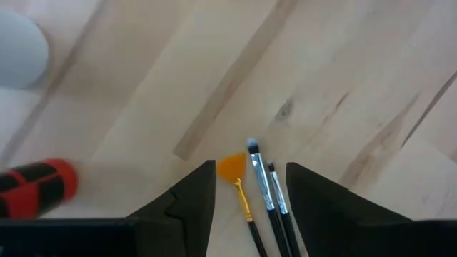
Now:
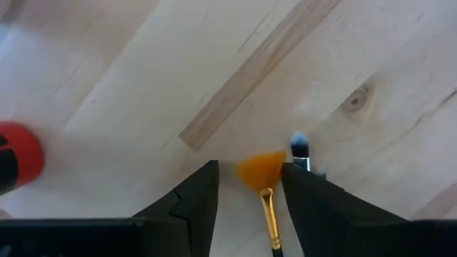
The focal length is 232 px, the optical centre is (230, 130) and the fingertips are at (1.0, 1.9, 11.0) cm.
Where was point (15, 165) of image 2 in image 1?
[62, 186]
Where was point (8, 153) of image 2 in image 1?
[57, 178]
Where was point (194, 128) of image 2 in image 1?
[183, 145]
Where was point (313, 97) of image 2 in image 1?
[258, 111]
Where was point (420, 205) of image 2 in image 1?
[340, 175]
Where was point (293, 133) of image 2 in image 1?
[248, 139]
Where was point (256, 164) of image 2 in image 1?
[227, 163]
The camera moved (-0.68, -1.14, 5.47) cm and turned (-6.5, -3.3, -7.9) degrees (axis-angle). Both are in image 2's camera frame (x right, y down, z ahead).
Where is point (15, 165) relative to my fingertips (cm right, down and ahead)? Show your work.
In image 1: (62, 186)
Lens distortion: small
Without the rotation = (62, 186) rotated by (6.5, 3.3, 7.9) degrees = (80, 136)
Disparity in x = 80 - 15 = 65 px
Pixels from centre = 80 - 230 = -150 px
Depth = (focal length * move right - pixels from centre * move ahead) / disparity = (232 * (-0.68) - (-150) * 5.47) / 65 = (-157.76 - (-820.5)) / 65 = 662.74 / 65 = 10.2 cm
Right of the camera ~ -9.6 cm
Down from the camera ~ 1.5 cm
Offset = (right, down, depth) - fingertips = (-9.6, 1.5, 10.2) - (1.0, 1.9, 11.0) = (-10.6, -0.4, -0.8) cm
Would closing now pinch that exact spot? no
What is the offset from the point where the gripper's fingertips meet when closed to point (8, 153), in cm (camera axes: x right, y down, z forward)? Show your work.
In image 1: (57, 178)
Lens distortion: small
Without the rotation = (57, 178) rotated by (6.5, 3.3, 7.9) degrees = (76, 128)
Disparity in x = 76 - 8 = 68 px
Pixels from centre = 76 - 230 = -154 px
Depth = (focal length * move right - pixels from centre * move ahead) / disparity = (232 * (-0.68) - (-154) * 5.47) / 68 = (-157.76 - (-842.38)) / 68 = 684.62 / 68 = 10.1 cm
Right of the camera = (x - centre x) * depth / focal length = (8 - 230) * 10.1 / 232 = -9.7 cm
Down from the camera = (y - centre y) * depth / focal length = (153 - 130) * 10.1 / 232 = 1.0 cm
Offset = (right, down, depth) - fingertips = (-9.7, 1.0, 10.1) - (1.0, 1.9, 11.0) = (-10.7, -0.9, -0.9) cm
Would closing now pinch that exact spot? no
